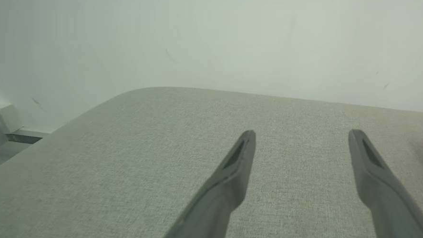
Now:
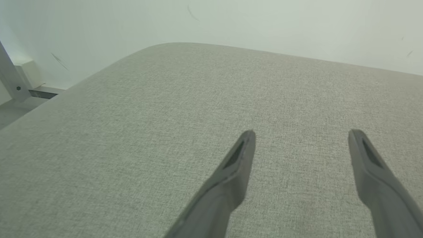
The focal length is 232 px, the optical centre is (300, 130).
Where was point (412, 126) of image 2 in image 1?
hidden
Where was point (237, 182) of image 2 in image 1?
on the gripper
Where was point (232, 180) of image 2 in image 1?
on the gripper
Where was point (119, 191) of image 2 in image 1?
out of view
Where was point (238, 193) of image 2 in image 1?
on the gripper
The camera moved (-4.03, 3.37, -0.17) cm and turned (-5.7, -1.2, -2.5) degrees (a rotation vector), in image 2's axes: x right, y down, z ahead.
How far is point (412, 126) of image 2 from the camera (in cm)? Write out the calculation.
Same point in image 1: hidden, so can't triangulate
Depth ≈ 29.2 cm
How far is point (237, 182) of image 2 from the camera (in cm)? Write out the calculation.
Same point in image 1: it moves with the camera, so can't triangulate
Depth ≈ 8.5 cm
